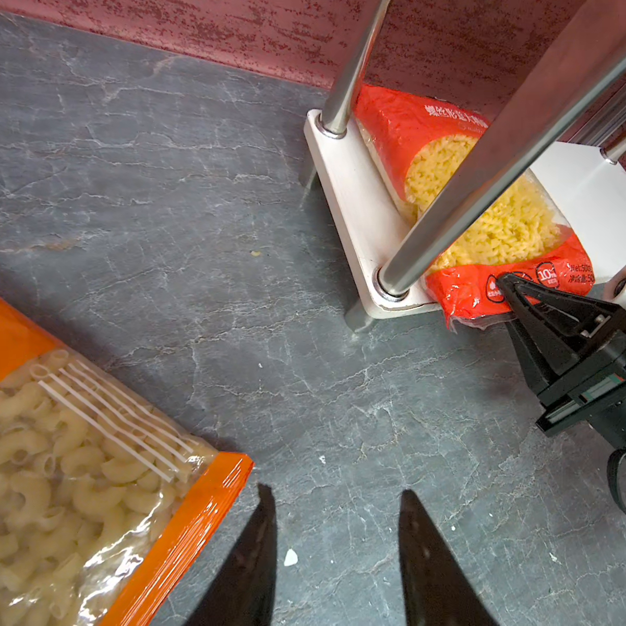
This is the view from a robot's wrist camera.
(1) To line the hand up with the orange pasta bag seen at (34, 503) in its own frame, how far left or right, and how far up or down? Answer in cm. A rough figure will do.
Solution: left by 14 / down by 6
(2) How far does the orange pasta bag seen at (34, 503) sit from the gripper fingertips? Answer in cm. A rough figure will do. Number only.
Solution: 16
